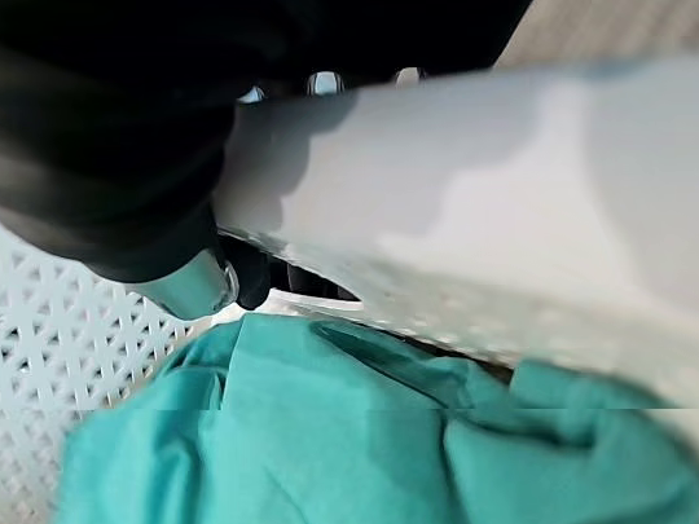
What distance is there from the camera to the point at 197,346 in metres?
0.19

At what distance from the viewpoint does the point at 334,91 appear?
73mm

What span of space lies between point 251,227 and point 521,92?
0.05 meters

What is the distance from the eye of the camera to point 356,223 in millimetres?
69

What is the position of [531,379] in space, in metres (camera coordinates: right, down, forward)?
(0.053, 0.035, 0.123)

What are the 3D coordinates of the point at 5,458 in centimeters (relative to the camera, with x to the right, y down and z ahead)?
(-15.3, 8.8, 16.8)

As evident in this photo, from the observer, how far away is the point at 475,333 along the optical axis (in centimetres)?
10.8

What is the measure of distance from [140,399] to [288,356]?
7.3 cm

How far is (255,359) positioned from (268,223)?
0.301 feet

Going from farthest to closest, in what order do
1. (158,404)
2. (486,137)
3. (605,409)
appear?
(158,404) → (605,409) → (486,137)

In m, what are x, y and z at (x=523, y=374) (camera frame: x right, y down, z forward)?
(0.051, 0.034, 0.124)

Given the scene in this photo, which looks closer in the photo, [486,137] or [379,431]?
[486,137]

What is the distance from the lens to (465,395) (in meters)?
0.13

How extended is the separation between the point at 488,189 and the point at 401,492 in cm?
9.8

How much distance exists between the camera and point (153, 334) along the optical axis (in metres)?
0.21

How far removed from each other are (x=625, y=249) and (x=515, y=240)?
0.01 m

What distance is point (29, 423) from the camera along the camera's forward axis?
173 millimetres

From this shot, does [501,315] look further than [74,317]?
No

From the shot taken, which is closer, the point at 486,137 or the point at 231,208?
the point at 486,137

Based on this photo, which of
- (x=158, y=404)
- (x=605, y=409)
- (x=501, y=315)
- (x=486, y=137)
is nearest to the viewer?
(x=486, y=137)

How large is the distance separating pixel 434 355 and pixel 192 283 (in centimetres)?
9.3

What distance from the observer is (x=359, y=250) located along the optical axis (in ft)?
0.23

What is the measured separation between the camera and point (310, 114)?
74 millimetres
